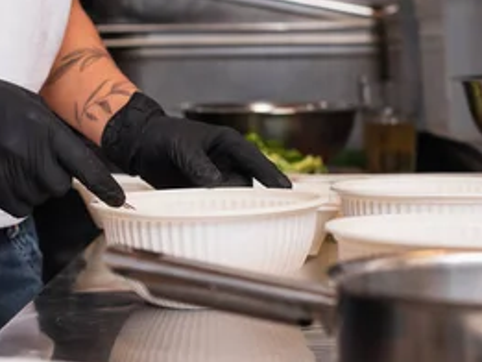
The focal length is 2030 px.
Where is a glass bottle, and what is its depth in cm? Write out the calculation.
Position in the image: (386, 130)
Edges: (366, 78), (397, 172)
Apparent size = √((397 − 366)² + (172 − 78)²) = 99 px
Physical size ≈ 11.3 cm
Distance from the camera = focal length × physical size ÷ apparent size = 2030 × 11.3 ÷ 99 = 231.7 cm
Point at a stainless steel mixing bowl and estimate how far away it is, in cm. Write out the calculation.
Position in the image: (285, 122)
Edges: (185, 111), (351, 132)
Apparent size = √((351 − 185)² + (132 − 111)²) = 167 px
Physical size ≈ 18.7 cm
Distance from the camera = focal length × physical size ÷ apparent size = 2030 × 18.7 ÷ 167 = 227.3 cm
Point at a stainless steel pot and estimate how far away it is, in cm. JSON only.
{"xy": [458, 314], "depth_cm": 108.5}
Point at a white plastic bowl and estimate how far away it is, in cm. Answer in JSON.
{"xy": [468, 235], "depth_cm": 131.2}
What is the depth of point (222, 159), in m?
1.646
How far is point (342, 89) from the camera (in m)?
2.657
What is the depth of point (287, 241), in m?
1.382
